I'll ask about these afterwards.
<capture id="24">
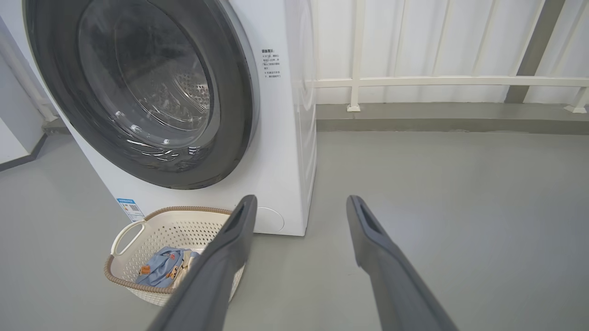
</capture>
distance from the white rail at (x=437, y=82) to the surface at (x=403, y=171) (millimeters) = 549
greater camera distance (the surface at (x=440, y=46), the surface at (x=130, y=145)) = surface at (x=440, y=46)
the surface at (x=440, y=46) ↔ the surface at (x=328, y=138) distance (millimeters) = 639
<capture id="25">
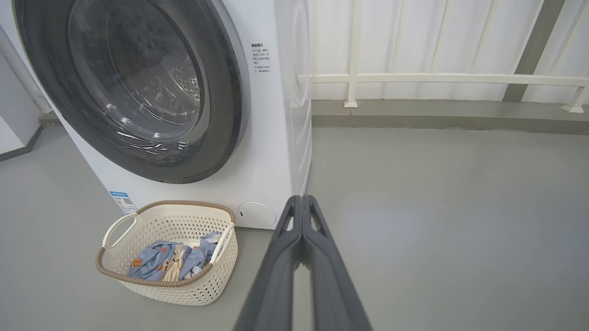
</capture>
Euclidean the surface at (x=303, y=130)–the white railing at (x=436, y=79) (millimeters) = 842
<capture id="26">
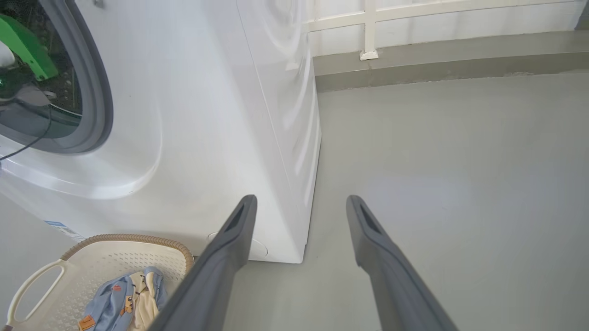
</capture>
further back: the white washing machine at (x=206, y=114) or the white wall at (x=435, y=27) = white wall
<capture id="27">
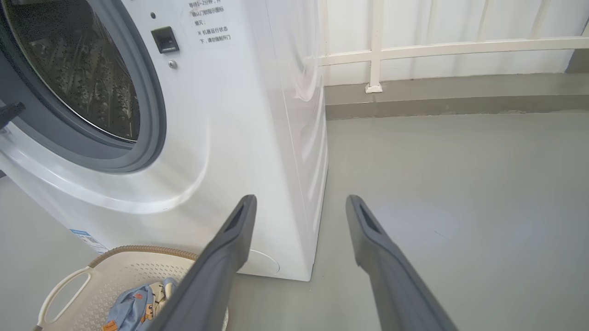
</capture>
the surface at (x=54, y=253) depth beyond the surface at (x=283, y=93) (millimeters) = 379
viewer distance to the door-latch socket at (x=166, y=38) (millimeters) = 208
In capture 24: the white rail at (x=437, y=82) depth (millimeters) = 1077
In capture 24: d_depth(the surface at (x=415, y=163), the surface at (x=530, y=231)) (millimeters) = 314
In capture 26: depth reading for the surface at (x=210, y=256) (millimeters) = 69
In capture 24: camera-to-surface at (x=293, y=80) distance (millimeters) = 407
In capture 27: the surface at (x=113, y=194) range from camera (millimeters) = 398
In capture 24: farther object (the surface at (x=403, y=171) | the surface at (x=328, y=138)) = surface at (x=328, y=138)
